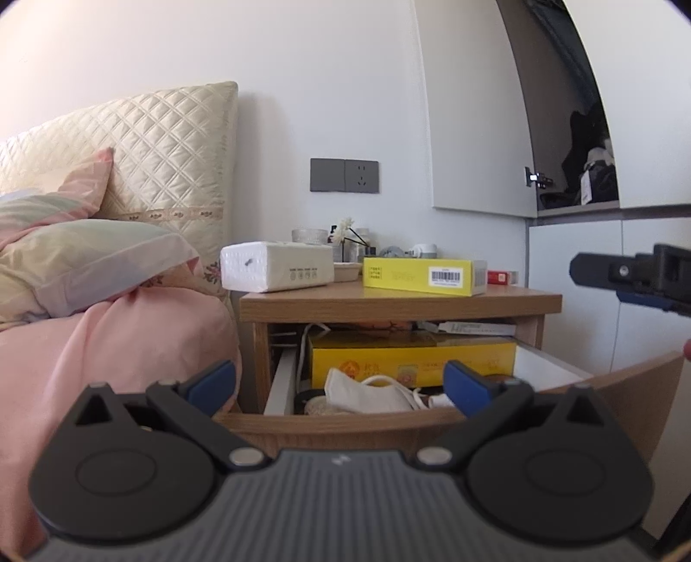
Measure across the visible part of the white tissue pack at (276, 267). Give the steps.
Physical size ≈ 15.8 cm
Edge pixels: (221, 267), (333, 267)
Size in pixels = 333 - 221 = 112 px
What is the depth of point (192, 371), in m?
0.35
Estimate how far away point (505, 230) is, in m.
0.84
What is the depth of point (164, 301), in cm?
40.4
